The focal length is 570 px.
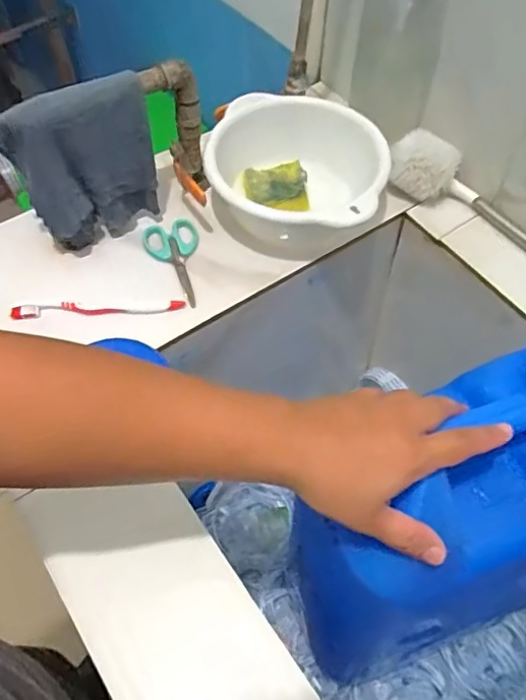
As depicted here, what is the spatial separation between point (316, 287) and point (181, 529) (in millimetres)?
349

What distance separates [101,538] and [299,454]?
0.236 metres

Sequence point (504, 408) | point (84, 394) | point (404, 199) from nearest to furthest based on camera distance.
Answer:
point (84, 394)
point (504, 408)
point (404, 199)

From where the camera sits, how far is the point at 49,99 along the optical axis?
1.750 ft

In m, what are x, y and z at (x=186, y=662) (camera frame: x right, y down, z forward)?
(-0.062, 0.254, 0.456)

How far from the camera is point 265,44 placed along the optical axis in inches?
59.89

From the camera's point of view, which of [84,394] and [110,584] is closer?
[84,394]

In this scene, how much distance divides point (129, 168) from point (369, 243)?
30.0 centimetres

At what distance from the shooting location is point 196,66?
1581 millimetres

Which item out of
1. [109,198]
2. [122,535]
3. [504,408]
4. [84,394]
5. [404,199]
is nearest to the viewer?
[84,394]

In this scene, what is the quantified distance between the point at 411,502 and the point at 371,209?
318 mm

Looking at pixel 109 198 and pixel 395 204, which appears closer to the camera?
pixel 109 198

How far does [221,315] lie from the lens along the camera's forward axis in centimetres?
62.1

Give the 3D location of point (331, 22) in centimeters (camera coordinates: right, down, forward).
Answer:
(9.4, -45.1, 78.9)

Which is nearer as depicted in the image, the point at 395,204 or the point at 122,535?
the point at 122,535

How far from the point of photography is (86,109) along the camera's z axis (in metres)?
0.549

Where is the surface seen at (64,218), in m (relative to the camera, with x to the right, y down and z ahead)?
(-0.213, -0.141, 0.605)

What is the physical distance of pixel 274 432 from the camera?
344 mm

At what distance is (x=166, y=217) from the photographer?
690 mm

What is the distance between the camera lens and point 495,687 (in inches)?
29.04

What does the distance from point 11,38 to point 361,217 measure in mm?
1493

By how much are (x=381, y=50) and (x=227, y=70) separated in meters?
1.070

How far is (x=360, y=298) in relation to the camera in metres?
0.776
